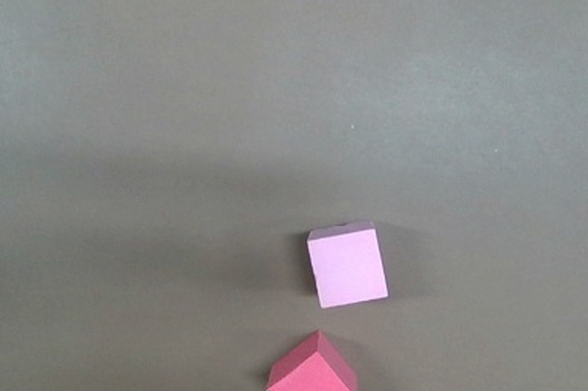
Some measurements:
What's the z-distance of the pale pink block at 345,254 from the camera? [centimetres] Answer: 50.8 cm
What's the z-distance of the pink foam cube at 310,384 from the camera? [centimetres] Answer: 51.8 cm
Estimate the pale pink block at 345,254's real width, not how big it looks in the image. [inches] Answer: 2.3 in
